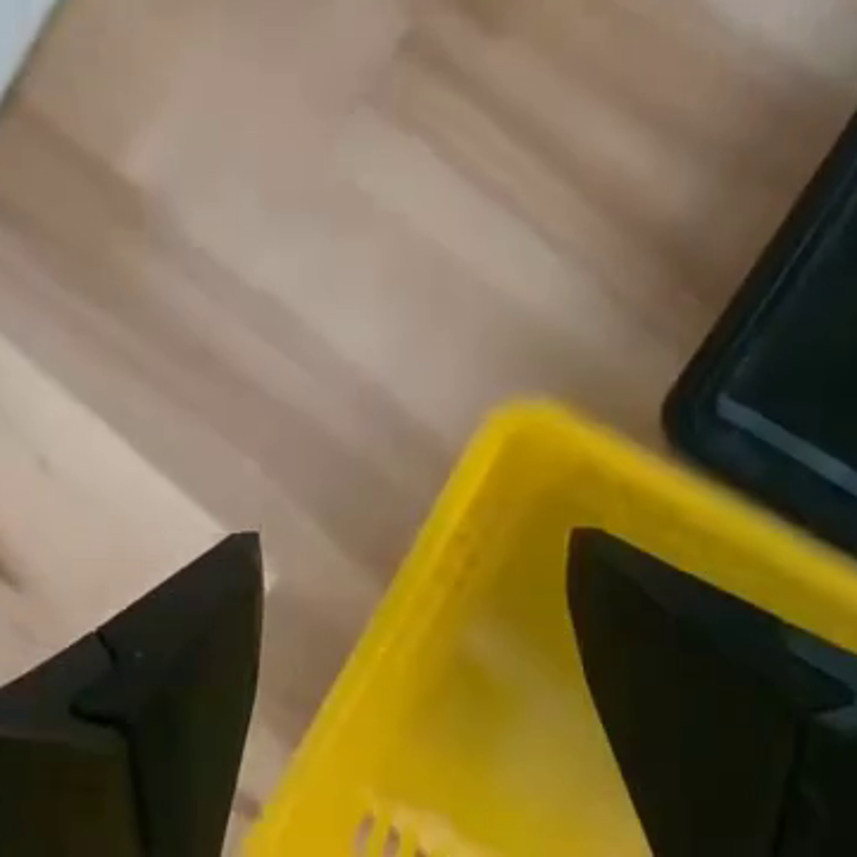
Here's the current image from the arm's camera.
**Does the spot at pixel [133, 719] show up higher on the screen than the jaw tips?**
no

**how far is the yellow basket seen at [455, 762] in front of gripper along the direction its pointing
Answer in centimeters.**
4.4

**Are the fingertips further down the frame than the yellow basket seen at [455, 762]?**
no

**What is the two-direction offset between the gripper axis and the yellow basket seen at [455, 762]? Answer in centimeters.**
1.1 to the right, 7.7 down

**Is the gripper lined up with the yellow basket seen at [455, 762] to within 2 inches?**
no

